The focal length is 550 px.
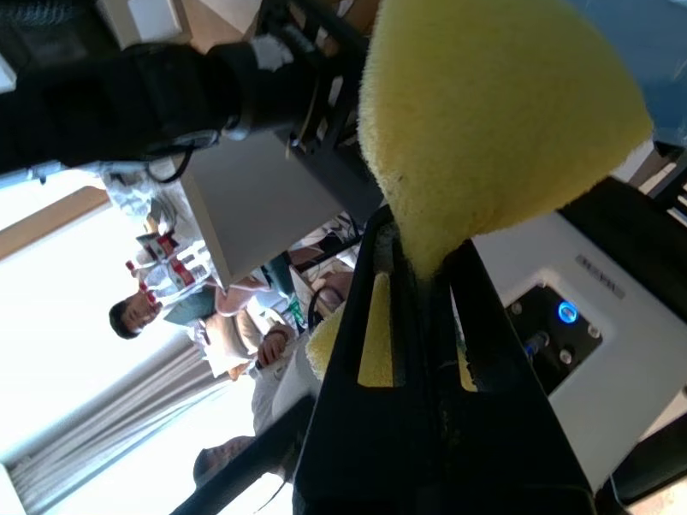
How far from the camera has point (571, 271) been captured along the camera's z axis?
372mm

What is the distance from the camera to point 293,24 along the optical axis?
51.7 cm

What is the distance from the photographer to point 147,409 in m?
4.353

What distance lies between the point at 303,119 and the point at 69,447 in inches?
178.92

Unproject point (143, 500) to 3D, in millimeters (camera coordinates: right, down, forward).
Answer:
(-1421, 1722, 3979)

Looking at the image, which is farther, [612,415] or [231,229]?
[231,229]

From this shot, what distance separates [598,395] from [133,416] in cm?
455.3

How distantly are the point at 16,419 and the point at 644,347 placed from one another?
4.575m

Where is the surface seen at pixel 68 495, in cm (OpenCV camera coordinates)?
(-199.2, 172.3, 406.1)

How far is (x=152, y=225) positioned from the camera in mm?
1846

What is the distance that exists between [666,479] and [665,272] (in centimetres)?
15.3

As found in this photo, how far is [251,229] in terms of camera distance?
1.730 meters

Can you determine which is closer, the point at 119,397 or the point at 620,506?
the point at 620,506

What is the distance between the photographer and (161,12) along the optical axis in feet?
10.155

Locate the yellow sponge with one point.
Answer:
(488, 98)

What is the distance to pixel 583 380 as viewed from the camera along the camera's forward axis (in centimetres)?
31.1

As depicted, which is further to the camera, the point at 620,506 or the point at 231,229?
the point at 231,229

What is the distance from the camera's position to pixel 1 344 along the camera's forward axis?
3648mm
